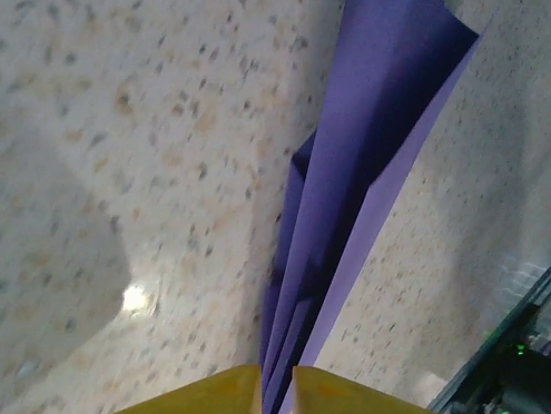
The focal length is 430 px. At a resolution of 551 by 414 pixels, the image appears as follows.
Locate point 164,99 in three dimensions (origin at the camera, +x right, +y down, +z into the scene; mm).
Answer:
(-24, -23, 93)

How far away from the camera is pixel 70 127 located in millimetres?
80

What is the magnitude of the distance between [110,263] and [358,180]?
0.280 feet

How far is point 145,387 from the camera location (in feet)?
0.351

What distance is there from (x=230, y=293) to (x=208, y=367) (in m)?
0.023

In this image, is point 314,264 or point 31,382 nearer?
point 31,382

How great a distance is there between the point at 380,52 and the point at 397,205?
0.219 feet

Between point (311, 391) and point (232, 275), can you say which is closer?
point (311, 391)

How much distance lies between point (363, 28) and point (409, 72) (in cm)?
3.5

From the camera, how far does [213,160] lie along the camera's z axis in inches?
4.17

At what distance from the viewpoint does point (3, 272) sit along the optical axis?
0.252 ft

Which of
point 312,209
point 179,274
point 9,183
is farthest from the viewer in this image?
point 312,209

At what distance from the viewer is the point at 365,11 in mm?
127

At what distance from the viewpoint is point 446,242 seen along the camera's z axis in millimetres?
235

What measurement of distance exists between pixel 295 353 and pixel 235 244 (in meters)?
0.047

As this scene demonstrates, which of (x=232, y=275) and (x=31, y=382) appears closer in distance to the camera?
(x=31, y=382)

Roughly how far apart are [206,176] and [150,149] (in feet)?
0.055

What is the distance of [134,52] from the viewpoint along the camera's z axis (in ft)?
0.281

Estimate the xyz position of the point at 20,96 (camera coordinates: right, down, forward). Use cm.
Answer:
(-4.3, -1.9, 7.3)

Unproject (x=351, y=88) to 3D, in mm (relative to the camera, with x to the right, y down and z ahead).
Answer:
(22, -35, 131)

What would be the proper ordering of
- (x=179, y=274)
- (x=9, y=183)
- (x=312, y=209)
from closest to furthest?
(x=9, y=183) → (x=179, y=274) → (x=312, y=209)

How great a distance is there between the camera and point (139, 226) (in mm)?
95

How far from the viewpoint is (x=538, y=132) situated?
31.3cm
